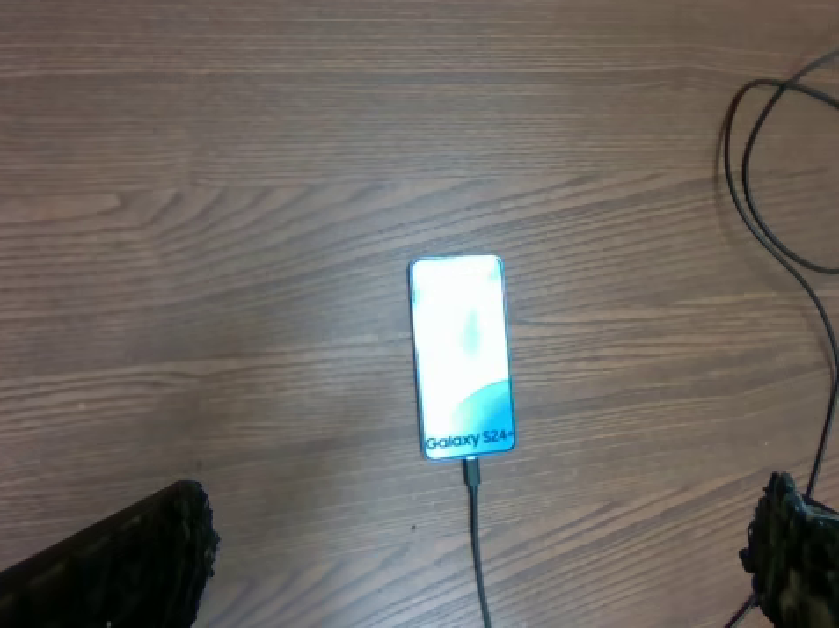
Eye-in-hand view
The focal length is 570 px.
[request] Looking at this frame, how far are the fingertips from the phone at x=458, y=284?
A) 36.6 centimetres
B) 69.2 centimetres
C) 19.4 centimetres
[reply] A) 36.6 centimetres
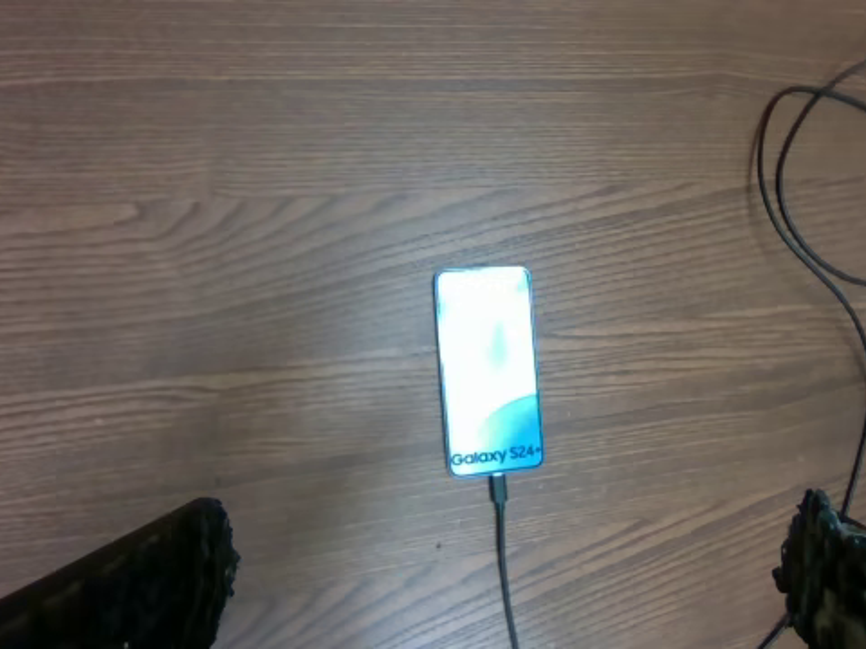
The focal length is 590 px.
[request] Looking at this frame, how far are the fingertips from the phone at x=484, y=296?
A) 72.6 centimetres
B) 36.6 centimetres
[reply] B) 36.6 centimetres
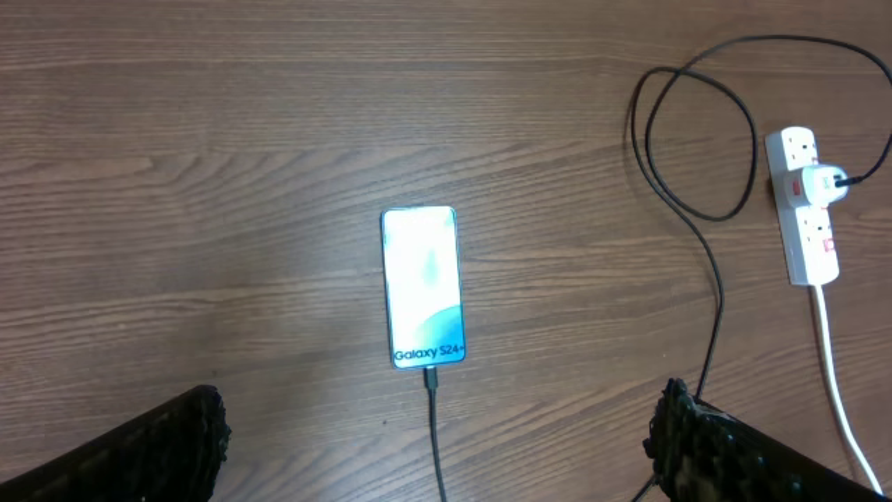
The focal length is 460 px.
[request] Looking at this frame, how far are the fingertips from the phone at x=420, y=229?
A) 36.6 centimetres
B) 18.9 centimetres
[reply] A) 36.6 centimetres
